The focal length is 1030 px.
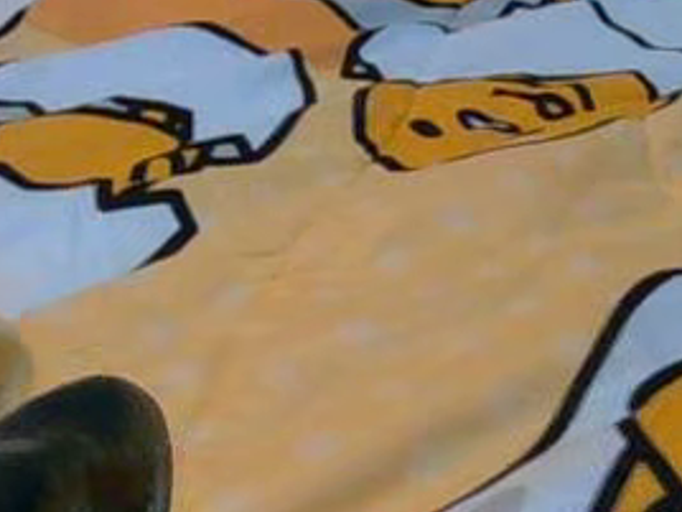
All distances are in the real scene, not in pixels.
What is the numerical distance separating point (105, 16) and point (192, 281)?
24.4cm

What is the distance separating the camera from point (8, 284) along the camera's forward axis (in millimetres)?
329

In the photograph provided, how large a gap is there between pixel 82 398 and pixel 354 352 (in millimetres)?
207

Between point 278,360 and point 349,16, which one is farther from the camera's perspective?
point 349,16

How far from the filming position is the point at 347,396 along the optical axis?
28.4 cm

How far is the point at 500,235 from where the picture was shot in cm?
35.5

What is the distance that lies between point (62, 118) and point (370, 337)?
7.48 inches

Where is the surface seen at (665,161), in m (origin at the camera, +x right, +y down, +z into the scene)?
(0.128, -0.037, 0.404)

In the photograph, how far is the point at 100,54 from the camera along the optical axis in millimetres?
486

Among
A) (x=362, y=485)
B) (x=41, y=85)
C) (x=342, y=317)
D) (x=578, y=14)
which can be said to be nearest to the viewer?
(x=362, y=485)

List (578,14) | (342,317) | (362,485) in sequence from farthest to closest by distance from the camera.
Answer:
(578,14), (342,317), (362,485)

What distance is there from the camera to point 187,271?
336 mm

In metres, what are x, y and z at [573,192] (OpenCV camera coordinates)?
(0.086, -0.023, 0.380)

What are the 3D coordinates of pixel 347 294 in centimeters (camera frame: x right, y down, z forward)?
(0.2, 1.2, 32.6)

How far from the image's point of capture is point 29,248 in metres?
0.346

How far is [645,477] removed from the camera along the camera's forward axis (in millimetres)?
254

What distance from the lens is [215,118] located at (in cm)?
43.4

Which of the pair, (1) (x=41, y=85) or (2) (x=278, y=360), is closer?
(2) (x=278, y=360)

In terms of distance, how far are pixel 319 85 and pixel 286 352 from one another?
0.635 ft

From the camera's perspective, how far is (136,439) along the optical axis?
96 mm

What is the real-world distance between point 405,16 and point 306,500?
0.345 metres

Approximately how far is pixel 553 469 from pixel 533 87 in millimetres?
250

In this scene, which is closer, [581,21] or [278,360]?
[278,360]
